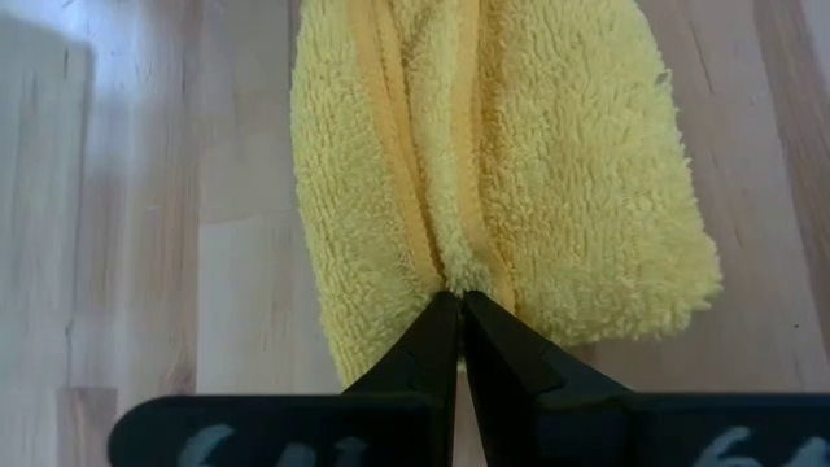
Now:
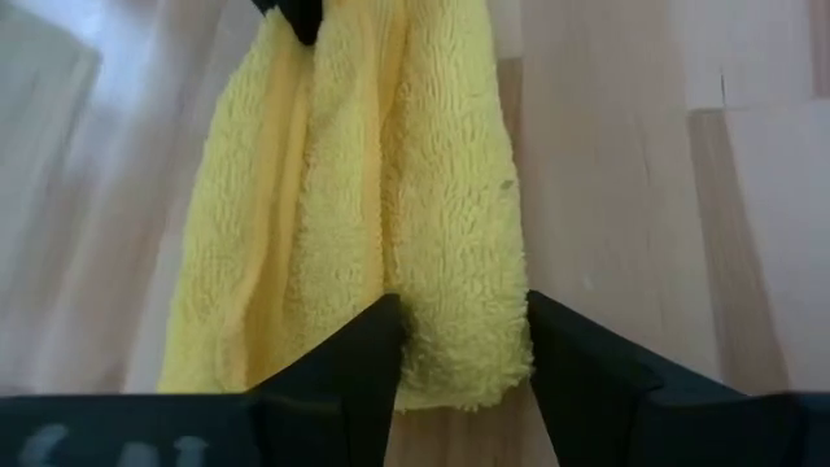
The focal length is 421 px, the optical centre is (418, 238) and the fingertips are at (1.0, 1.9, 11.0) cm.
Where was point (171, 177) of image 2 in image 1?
[194, 160]
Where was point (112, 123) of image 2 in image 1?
[123, 115]
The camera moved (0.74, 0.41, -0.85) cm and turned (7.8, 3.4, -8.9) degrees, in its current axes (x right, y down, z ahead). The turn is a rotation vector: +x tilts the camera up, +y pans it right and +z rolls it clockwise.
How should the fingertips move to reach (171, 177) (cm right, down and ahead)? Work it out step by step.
In image 1: (194, 160)
Lens distortion: small
Without the rotation = (194, 160) rotated by (-7.8, -3.4, 8.9) degrees = (177, 181)
Shift in x = 177 - 171 = 6 px, too small to triangulate
Depth: about 17.7 cm
Right of the camera = (x - centre x) * depth / focal length = (171 - 418) * 17.7 / 421 = -10.4 cm
Down from the camera = (y - centre y) * depth / focal length = (177 - 238) * 17.7 / 421 = -2.6 cm
Offset = (right, down, depth) - fingertips = (-10.4, -2.6, 17.7) - (1.0, 1.9, 11.0) = (-11.4, -4.5, 6.7) cm
If I closed now, would that point be between the fingertips? no
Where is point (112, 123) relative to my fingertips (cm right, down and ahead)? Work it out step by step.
In image 1: (123, 115)
Lens distortion: small
Without the rotation = (123, 115) rotated by (-7.8, -3.4, 8.9) degrees = (115, 125)
Shift in x = 115 - 112 = 3 px, too small to triangulate
Depth: about 20.1 cm
Right of the camera: about -14.8 cm
Down from the camera: about -5.5 cm
Offset = (right, down, depth) - fingertips = (-14.8, -5.5, 20.1) - (1.0, 1.9, 11.0) = (-15.8, -7.4, 9.1) cm
If I closed now, would that point be between the fingertips? no
